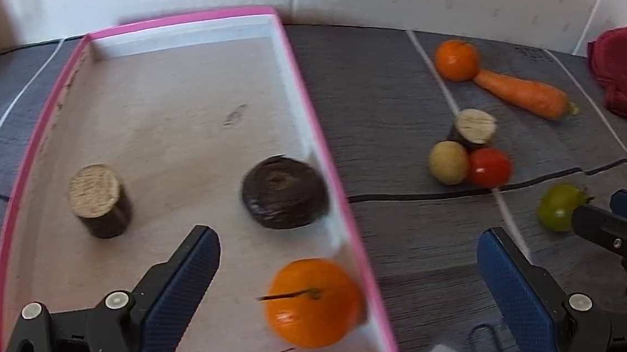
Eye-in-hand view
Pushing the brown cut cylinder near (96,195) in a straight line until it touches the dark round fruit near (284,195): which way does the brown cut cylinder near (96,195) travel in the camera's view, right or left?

right

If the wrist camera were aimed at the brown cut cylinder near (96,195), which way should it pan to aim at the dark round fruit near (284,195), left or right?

right

